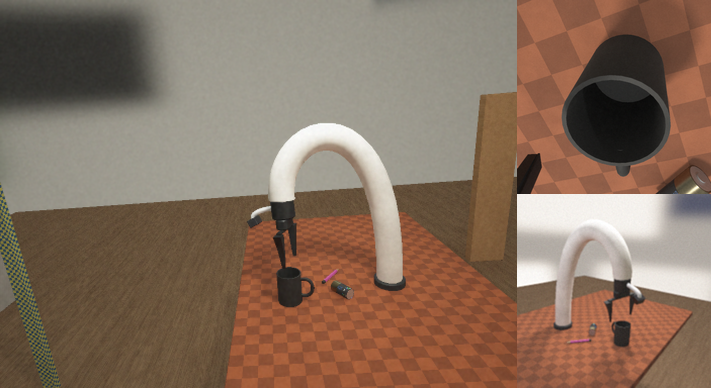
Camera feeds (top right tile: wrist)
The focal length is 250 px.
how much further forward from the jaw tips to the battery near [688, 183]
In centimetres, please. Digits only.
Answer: 9.4
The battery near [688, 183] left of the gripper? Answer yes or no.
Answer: No
